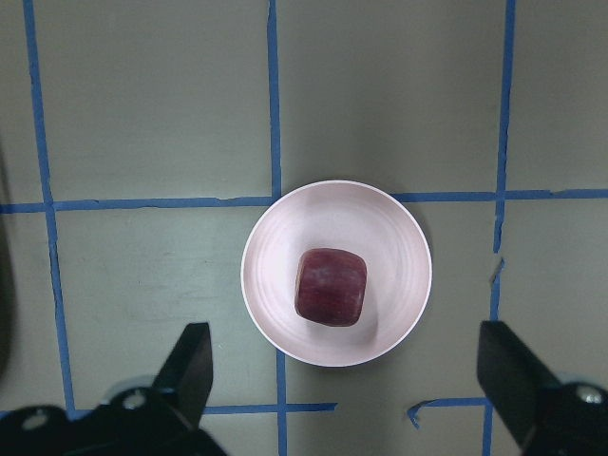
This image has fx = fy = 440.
the apple at (331, 286) distance (gripper tips) - 0.243 m
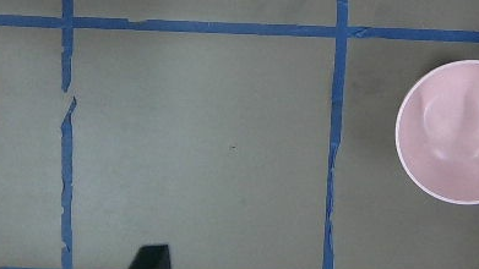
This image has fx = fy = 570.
the bowl at (469, 131) distance (gripper tips) - 0.379 m
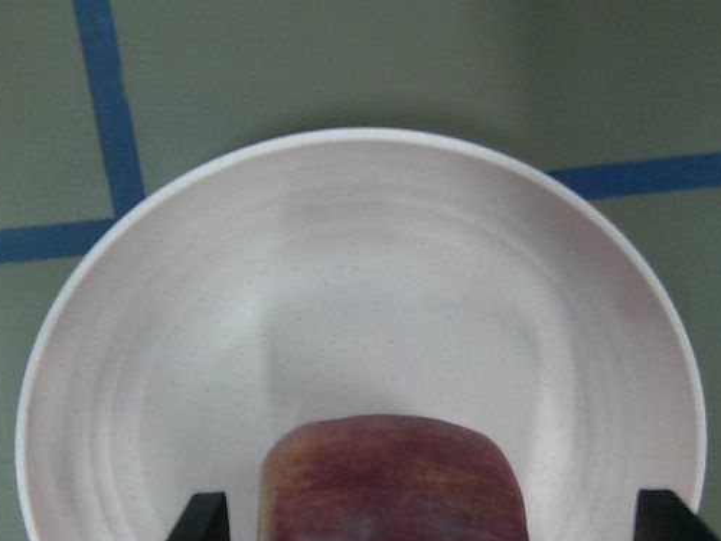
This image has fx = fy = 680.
the plate at (343, 289) distance (gripper tips) - 0.071 m
